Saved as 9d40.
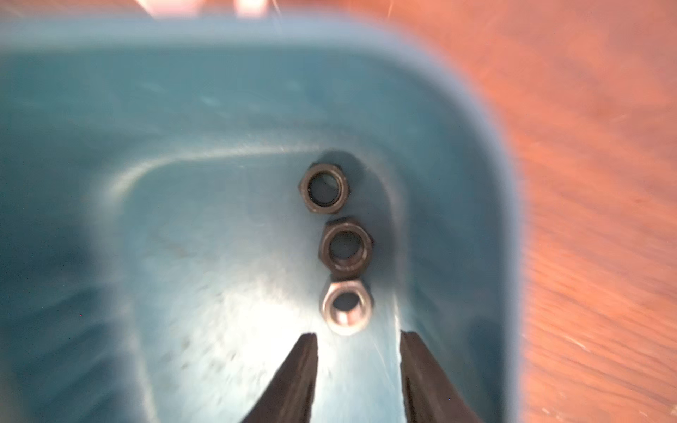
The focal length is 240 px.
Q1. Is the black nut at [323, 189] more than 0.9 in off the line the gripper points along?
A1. Yes.

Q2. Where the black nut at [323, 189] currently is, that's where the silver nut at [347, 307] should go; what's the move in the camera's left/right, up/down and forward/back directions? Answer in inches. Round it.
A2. Left 0 in / up 2 in / back 0 in.

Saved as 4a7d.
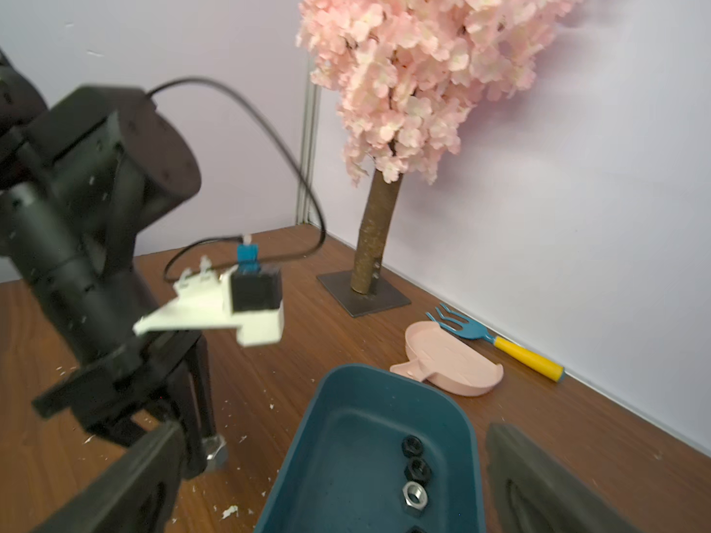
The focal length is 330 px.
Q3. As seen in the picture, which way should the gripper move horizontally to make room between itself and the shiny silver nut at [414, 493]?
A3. Left.

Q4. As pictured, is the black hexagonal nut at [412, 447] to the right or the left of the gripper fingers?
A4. Right.

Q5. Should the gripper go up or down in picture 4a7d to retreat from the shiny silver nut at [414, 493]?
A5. Up.

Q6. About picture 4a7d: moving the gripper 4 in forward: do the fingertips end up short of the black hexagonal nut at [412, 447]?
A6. Yes.

